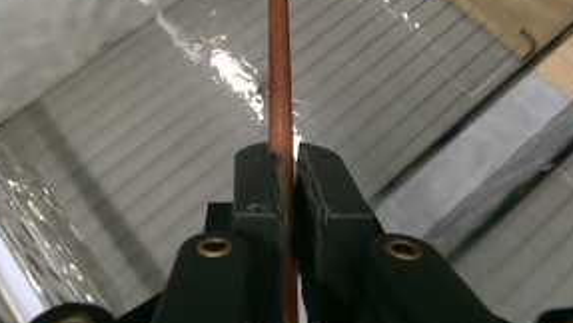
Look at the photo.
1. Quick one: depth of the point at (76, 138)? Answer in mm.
The depth is 207 millimetres.
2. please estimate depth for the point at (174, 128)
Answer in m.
The point at (174, 128) sits about 0.211 metres away.
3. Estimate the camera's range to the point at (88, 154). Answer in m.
0.205 metres or so.
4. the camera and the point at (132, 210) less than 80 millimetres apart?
nope
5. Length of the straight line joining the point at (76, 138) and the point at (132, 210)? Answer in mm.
It comes to 48 millimetres.
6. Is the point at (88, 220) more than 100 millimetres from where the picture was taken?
yep
